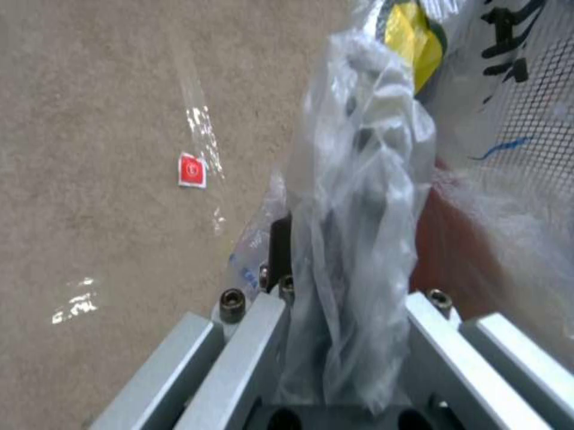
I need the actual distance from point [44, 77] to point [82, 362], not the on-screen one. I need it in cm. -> 37.8
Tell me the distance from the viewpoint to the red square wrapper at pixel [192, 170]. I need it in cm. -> 52.4
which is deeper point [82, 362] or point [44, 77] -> point [44, 77]
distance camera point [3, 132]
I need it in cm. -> 45.3
